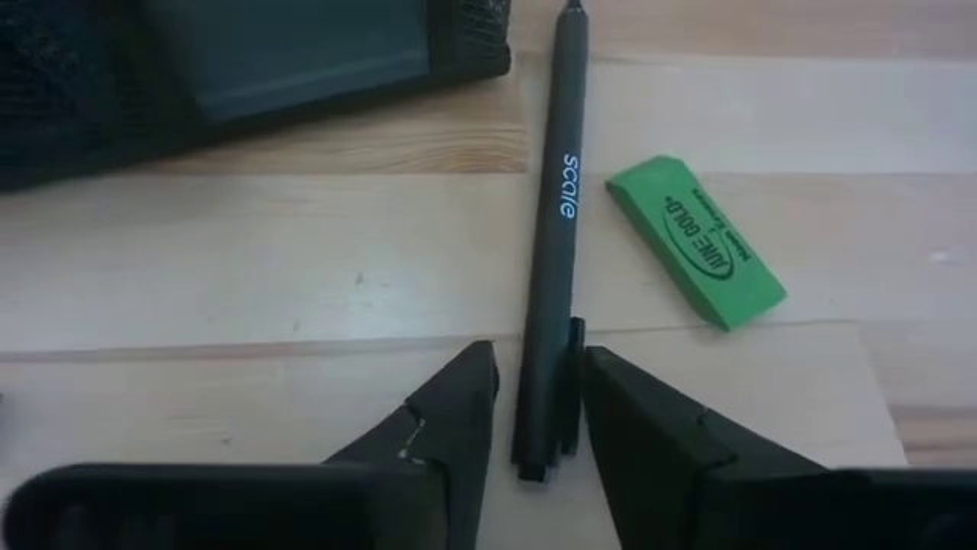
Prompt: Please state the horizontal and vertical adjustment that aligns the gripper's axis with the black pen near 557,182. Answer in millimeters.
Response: Shift 4 millimeters right and 38 millimeters up.

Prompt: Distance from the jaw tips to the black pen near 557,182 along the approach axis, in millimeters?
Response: 8 millimeters in the pointing direction.

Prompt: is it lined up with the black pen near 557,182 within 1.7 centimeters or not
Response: No

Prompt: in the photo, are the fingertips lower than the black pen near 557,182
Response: Yes.

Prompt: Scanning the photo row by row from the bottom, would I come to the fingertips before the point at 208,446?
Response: No.

